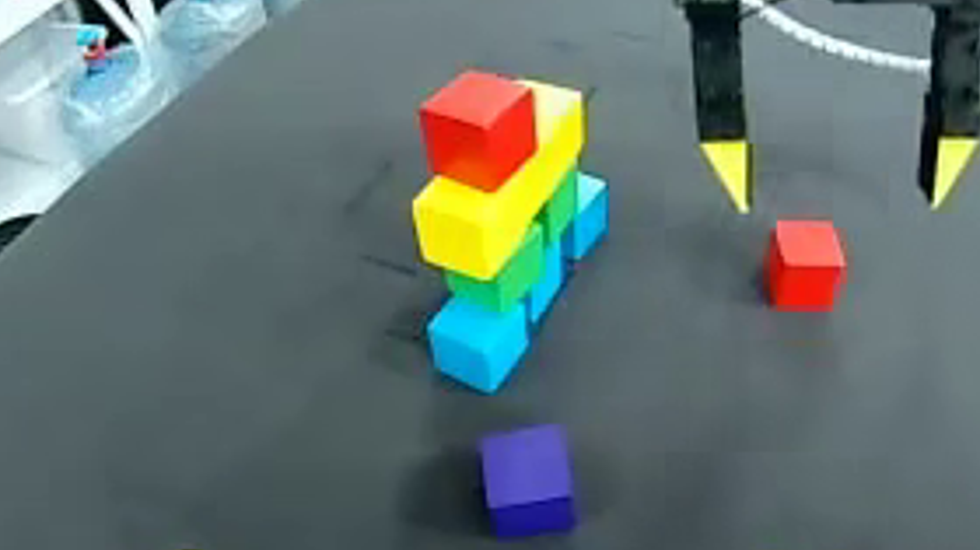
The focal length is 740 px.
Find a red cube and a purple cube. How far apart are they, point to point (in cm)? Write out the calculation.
Red cube: at (477, 124), depth ≈ 24.5 cm
Purple cube: at (523, 460), depth ≈ 26.0 cm
Gap across the image ≈ 11.8 cm
Depth gap = 26.0 − 24.5 = 1.5 cm
Total distance = √(gap across the image² + depth gap²) = √(11.8² + 1.5²) = 11.9 cm
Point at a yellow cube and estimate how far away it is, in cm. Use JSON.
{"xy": [467, 229], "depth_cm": 26.3}
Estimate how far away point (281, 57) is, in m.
0.538
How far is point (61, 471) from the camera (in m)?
0.306
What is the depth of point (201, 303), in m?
0.370
